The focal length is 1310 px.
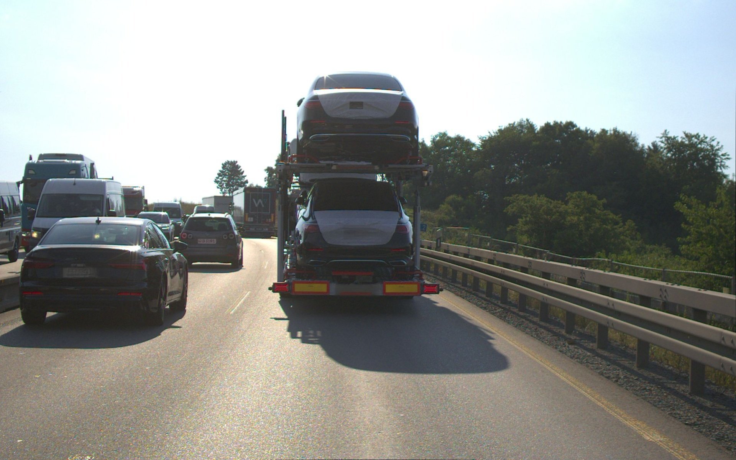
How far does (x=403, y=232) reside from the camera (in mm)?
19312

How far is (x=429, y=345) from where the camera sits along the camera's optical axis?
1550cm

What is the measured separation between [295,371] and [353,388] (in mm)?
1269

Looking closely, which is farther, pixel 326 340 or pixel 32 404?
pixel 326 340

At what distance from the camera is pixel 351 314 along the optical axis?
795 inches

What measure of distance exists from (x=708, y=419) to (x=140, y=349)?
6768mm

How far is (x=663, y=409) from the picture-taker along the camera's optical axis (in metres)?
10.6

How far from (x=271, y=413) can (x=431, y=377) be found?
9.01ft

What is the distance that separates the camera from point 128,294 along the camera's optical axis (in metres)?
16.0

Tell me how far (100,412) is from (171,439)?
57.1 inches

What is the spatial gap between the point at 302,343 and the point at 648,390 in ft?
16.5

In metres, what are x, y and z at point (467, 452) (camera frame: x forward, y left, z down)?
(8.46, -0.66, 1.45)

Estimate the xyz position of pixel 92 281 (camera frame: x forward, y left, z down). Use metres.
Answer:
(15.94, 3.31, 0.68)

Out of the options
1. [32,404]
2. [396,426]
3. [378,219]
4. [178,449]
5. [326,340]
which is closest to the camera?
[178,449]

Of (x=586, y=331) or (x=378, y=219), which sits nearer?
(x=586, y=331)

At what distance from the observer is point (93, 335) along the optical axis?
52.7 ft

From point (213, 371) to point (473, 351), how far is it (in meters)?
3.53

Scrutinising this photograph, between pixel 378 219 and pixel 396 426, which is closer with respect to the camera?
pixel 396 426

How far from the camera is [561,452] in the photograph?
8.56 m

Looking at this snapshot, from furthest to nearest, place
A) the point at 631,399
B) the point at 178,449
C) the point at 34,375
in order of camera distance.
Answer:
the point at 34,375 → the point at 631,399 → the point at 178,449

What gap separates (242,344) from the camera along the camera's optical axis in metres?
15.3

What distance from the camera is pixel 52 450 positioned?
841 centimetres

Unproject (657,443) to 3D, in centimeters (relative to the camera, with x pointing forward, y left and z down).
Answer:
(892, -198, 147)
